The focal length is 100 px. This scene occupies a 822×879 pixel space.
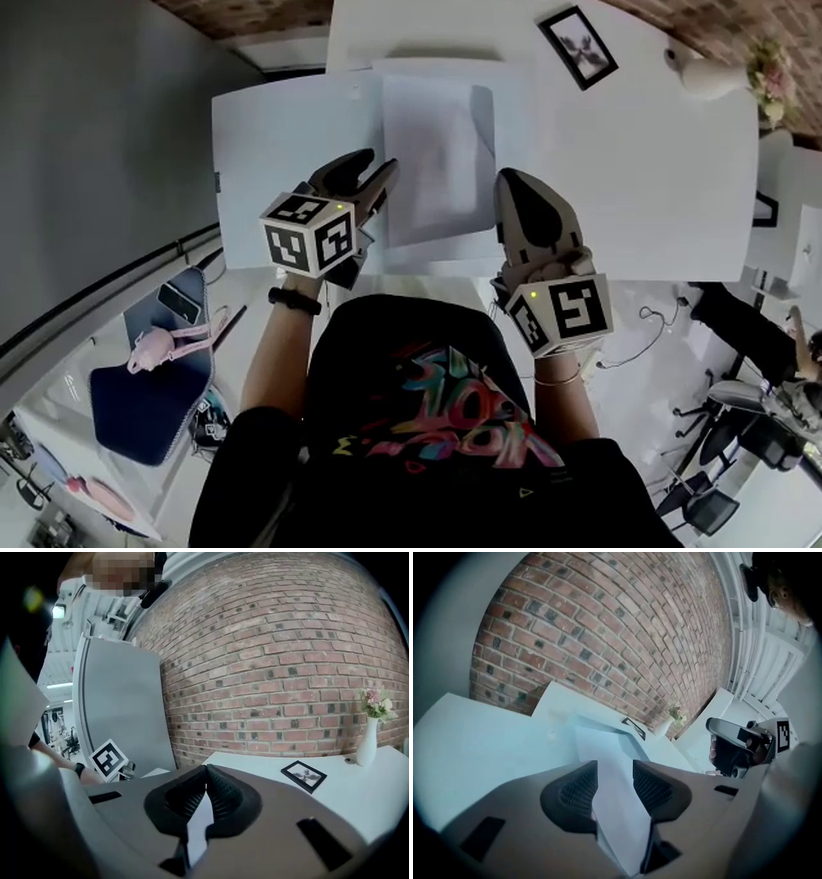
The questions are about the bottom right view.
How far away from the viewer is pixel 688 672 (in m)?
0.694

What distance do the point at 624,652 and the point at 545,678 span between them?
38.7cm

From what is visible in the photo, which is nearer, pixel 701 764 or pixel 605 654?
pixel 605 654

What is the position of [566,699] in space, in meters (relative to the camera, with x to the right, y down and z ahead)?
(-0.199, -0.059, 0.343)

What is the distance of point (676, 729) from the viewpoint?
4.640 feet

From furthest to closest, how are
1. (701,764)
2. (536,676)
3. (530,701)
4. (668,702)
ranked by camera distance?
(701,764), (668,702), (530,701), (536,676)

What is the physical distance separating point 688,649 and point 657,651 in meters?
0.334

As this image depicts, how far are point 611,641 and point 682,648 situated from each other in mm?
521

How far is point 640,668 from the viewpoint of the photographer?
20.08 inches

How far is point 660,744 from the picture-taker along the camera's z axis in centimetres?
72.0

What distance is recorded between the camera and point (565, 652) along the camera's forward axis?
327 millimetres

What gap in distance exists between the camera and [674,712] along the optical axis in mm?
720

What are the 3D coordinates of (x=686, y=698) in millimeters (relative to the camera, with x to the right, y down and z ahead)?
(751, -182, 929)

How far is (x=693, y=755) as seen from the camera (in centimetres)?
131.9

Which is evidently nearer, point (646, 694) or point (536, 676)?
point (536, 676)

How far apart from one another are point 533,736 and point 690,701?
139.6cm

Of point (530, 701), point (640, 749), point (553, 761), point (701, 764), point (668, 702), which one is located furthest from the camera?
point (701, 764)

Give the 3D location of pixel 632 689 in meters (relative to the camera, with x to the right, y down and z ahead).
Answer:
(0.090, -0.153, 0.579)

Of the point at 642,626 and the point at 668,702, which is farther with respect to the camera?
the point at 668,702

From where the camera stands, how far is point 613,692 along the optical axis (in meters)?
0.535

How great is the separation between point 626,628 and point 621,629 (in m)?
0.026

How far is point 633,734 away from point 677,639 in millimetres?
656

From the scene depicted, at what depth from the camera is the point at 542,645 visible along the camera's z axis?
27.1cm
